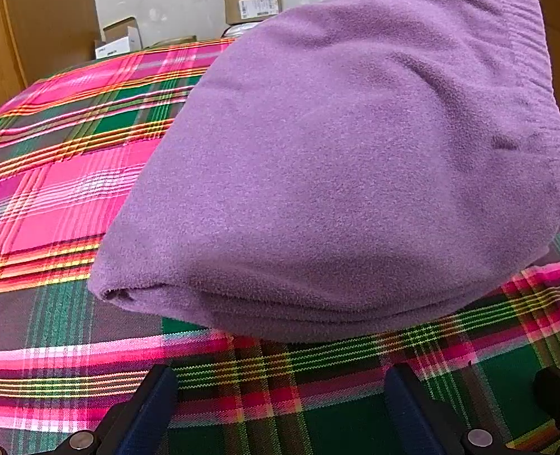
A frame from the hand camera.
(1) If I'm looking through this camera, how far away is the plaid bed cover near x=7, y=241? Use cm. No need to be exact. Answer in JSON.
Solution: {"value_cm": 17}
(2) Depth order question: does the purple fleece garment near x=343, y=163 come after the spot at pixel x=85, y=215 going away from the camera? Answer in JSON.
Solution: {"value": false}
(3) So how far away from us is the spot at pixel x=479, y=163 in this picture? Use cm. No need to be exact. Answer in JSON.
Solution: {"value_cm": 11}
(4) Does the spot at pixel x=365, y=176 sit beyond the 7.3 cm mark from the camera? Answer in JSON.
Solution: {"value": true}
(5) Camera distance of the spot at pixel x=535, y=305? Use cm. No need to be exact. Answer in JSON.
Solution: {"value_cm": 14}
